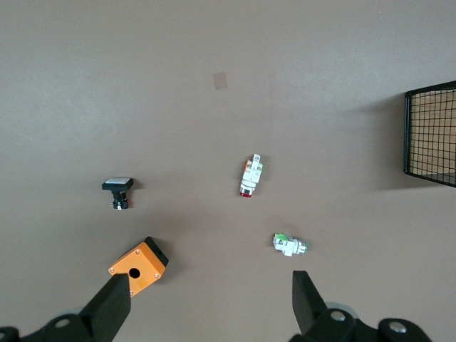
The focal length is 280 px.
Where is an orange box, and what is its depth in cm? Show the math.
Location: (139, 265)
Opposite edges: (128, 251), (152, 284)
Size in the image = √((152 − 128)² + (284 − 251)²) = 41 px
Real size ≈ 7.8 cm
Distance from the camera = focal length × real size / size in the image = 280 × 7.8 / 41 = 53.3 cm
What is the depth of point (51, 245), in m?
0.588
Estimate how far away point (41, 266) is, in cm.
59.8
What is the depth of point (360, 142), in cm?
53.1
